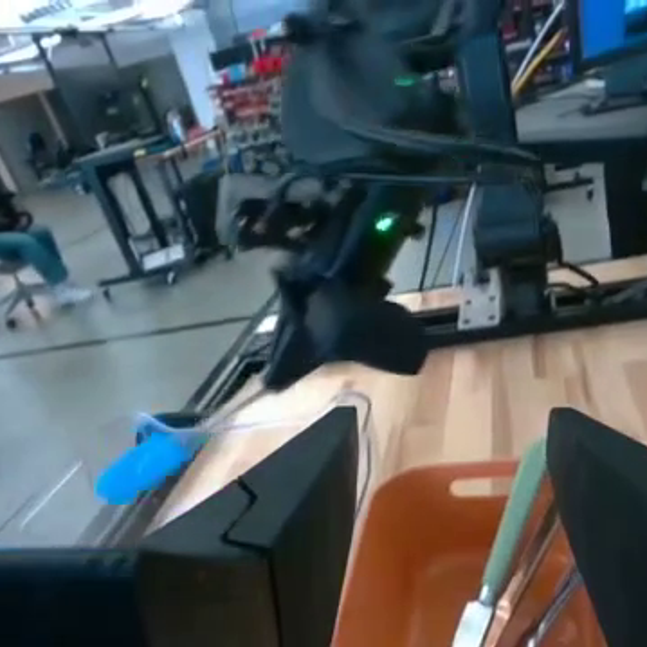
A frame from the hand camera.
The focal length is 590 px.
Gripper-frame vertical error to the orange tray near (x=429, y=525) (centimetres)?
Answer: 21 centimetres down
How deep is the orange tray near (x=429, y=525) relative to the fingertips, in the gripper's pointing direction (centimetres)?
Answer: 24 centimetres
